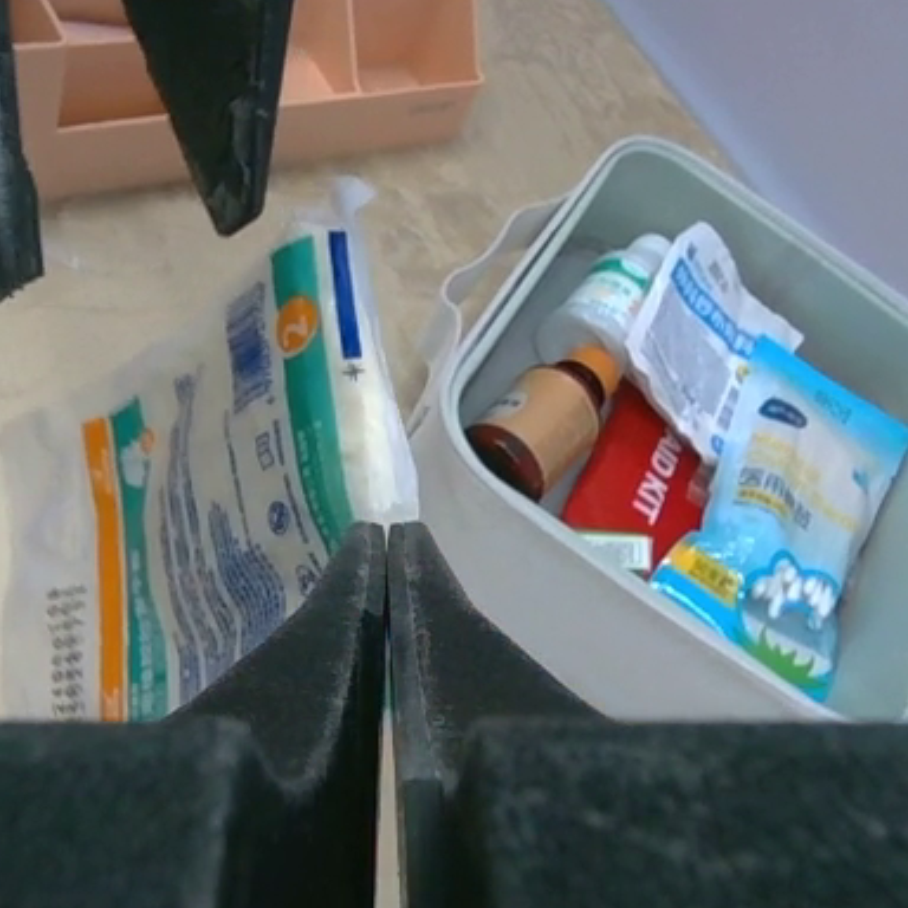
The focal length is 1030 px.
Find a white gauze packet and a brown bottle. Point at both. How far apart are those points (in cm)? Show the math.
White gauze packet: at (199, 471), depth ≈ 18.6 cm
Brown bottle: at (535, 431), depth ≈ 42.8 cm
Offset in the image plane ≈ 9.3 cm
Depth offset = 42.8 − 18.6 = 24.2 cm
Total distance = √(offset in the image plane² + depth offset²) = √(9.3² + 24.2²) = 25.9 cm
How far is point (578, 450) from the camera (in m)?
0.447
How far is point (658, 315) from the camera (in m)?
0.473
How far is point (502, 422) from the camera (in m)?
0.426
